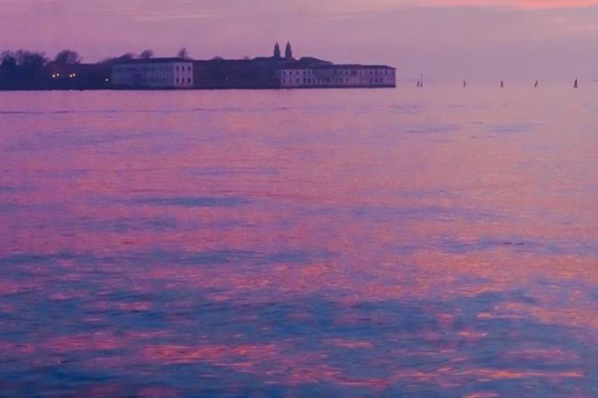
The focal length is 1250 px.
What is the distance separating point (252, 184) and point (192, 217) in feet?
47.1

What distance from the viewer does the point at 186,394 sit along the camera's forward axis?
16976 millimetres

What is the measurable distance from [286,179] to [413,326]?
36.8m

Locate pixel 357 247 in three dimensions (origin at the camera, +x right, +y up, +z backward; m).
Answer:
(1.54, -1.25, -32.83)

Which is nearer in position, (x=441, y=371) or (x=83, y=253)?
(x=441, y=371)

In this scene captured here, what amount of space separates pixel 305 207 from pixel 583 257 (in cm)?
1603

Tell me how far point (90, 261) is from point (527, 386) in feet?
53.2

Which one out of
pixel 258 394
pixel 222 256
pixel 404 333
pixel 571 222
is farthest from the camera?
pixel 571 222

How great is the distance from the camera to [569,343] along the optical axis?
19.7 meters

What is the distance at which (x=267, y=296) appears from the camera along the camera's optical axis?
82.9 feet

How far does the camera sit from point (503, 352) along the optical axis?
19.2 metres

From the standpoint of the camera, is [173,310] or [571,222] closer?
[173,310]

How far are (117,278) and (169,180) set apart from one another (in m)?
30.4

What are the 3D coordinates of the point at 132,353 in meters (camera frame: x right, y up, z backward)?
(-2.53, -2.35, -19.71)

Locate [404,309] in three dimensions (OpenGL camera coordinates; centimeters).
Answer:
(197, -204, -2338)

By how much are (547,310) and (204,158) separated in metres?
55.7

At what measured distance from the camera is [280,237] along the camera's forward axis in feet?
116

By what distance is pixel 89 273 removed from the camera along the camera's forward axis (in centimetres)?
2893

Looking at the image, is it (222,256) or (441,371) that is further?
(222,256)

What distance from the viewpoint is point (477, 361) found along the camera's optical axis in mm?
18636

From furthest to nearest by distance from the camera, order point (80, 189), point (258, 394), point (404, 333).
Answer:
1. point (80, 189)
2. point (404, 333)
3. point (258, 394)

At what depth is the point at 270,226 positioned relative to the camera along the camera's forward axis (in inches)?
1505

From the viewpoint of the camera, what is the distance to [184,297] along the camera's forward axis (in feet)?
83.0
